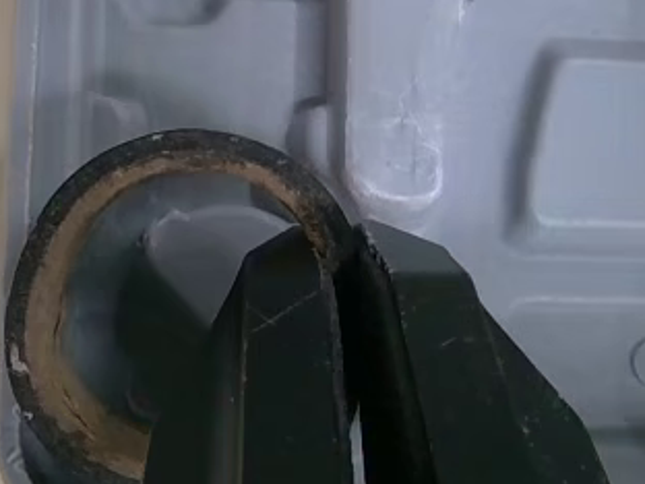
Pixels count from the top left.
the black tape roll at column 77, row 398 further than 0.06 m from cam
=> Yep.
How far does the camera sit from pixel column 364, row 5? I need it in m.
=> 0.111 m.
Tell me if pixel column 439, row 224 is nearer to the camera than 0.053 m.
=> Nope.
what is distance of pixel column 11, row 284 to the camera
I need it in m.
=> 0.093 m.
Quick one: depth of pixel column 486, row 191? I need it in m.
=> 0.119 m.
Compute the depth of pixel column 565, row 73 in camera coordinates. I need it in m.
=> 0.123 m.
